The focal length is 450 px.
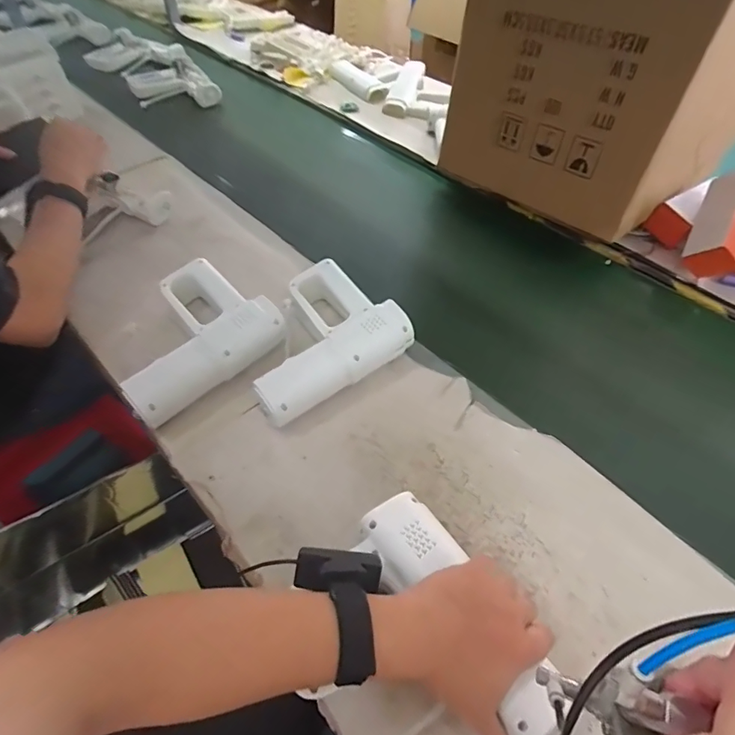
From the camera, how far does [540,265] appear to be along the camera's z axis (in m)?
0.79

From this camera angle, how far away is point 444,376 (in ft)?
1.97

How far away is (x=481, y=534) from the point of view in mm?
475

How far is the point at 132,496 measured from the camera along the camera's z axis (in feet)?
3.06

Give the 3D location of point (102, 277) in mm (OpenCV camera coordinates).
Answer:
(-419, -143, 711)

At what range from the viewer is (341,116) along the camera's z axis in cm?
118.1

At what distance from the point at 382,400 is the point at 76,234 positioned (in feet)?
1.78

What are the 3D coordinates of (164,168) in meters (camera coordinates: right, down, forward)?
(-0.381, -0.374, 0.845)

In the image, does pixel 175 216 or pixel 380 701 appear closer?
pixel 380 701

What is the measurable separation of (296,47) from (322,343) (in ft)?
4.32

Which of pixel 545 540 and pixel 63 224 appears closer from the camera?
pixel 545 540

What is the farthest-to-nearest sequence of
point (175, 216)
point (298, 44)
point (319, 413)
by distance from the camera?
1. point (298, 44)
2. point (175, 216)
3. point (319, 413)

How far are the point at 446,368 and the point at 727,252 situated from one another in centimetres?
48.7

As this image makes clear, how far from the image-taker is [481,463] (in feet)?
1.70

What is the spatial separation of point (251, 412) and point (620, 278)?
2.126ft

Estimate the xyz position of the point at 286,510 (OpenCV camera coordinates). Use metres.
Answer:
(-0.088, 0.155, 0.488)

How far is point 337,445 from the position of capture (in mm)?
535

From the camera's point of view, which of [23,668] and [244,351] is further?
[244,351]

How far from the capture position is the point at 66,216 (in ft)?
2.16

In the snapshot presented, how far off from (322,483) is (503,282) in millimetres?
498

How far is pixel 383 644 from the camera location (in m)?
0.33

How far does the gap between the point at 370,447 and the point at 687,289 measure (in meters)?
0.61

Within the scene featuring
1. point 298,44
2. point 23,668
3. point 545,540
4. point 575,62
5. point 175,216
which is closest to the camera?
point 23,668
